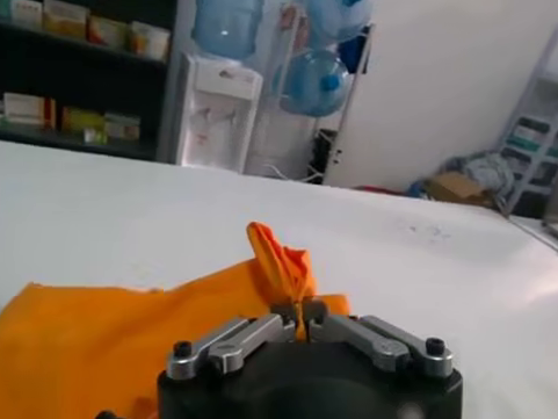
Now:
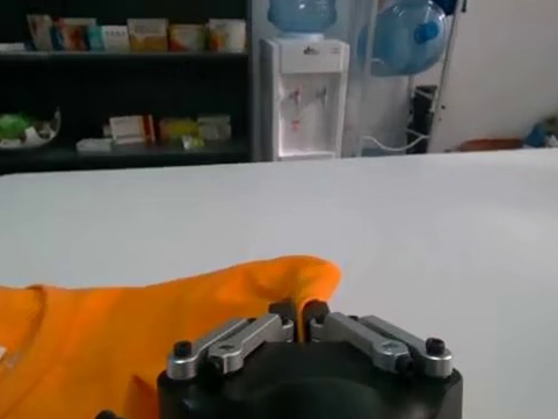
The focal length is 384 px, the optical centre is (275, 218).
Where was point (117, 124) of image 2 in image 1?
[12, 101]
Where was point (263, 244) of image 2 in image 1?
[111, 227]
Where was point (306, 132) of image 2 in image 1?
[212, 149]
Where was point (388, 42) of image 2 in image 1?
[297, 83]
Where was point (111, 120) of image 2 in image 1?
[6, 95]
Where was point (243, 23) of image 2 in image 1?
[166, 33]
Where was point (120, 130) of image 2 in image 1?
[14, 107]
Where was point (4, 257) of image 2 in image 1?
out of view
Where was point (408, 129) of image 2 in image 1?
[309, 165]
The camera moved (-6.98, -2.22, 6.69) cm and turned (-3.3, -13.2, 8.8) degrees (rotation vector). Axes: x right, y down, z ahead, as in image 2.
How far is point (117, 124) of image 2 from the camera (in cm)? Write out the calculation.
In image 1: (12, 101)
Lens distortion: small
Corrected for the turn = (12, 101) rotated by (3.3, 13.2, -8.8) degrees = (109, 123)
Shift in x = 109 - 117 = -8 px, too small to triangulate
Depth ≈ 162.5 cm
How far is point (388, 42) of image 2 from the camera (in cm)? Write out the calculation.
In image 1: (297, 83)
Lens distortion: small
Corrected for the turn = (297, 83) rotated by (3.3, 13.2, -8.8) degrees = (365, 43)
Shift in x = 365 - 388 = -23 px
Pixels from centre = 365 - 275 = 90 px
Depth = (focal length * move right - pixels from centre * move ahead) / shift = (384 * (-6.98) - 90 * 6.69) / (-23) = (-2680.32 - 602.1) / (-23) = -3282.42 / (-23) = 142.7 cm
